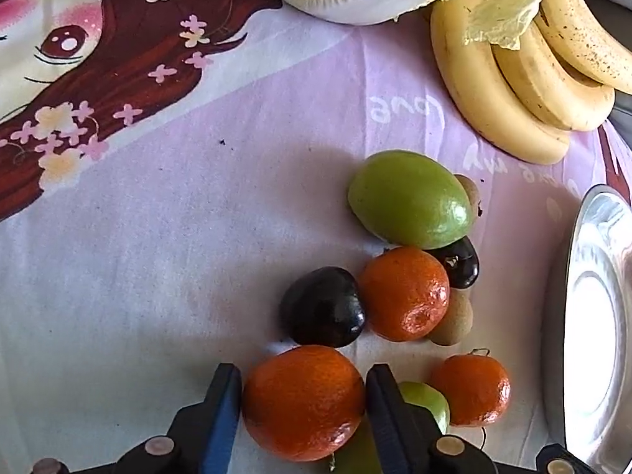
Find the true width of the orange near (303, 398).
3.9 cm.
how far apart the dark cherry near (320, 308) and the orange near (303, 398)
3.3 cm.
